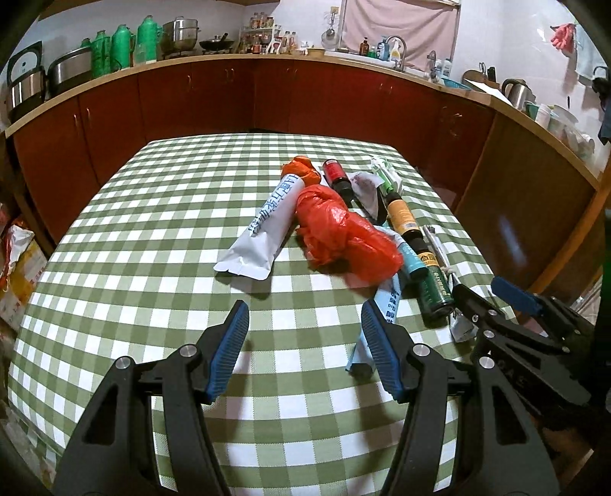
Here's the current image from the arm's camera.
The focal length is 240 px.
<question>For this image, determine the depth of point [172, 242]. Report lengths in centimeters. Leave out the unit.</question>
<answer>18.4</answer>
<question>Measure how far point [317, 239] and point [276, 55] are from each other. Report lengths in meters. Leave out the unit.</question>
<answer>1.935</answer>
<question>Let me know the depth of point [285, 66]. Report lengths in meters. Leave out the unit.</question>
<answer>1.430</answer>
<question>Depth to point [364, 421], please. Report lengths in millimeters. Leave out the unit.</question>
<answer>100</answer>
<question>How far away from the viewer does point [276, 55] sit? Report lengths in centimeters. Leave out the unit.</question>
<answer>138.2</answer>
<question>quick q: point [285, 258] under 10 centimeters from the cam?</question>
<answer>No</answer>
